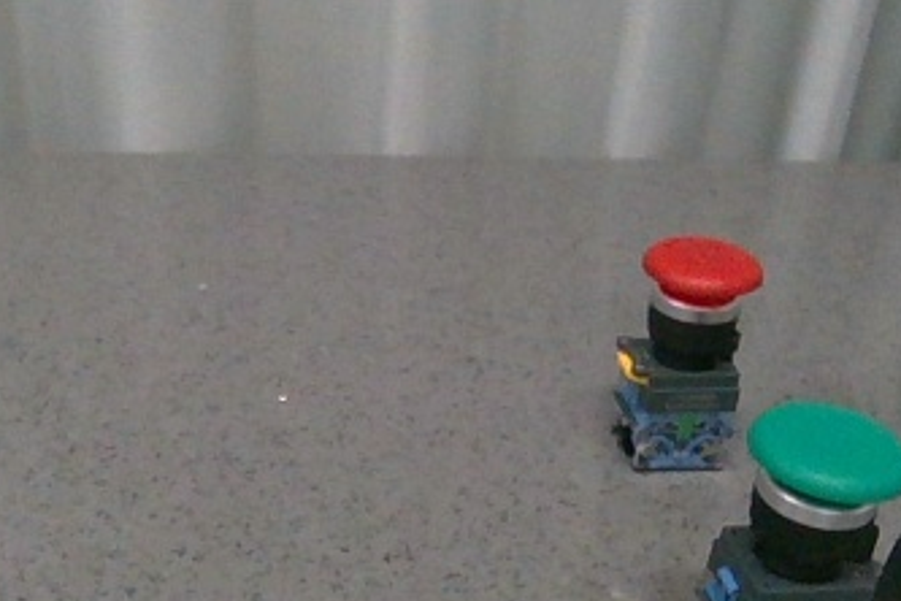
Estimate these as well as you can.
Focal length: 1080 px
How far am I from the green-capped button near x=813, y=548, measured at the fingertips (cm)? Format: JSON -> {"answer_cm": 20.2}
